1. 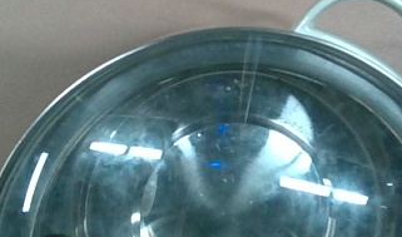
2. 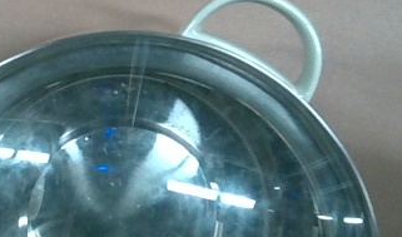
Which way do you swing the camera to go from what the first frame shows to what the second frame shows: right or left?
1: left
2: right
2

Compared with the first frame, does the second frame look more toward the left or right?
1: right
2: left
1

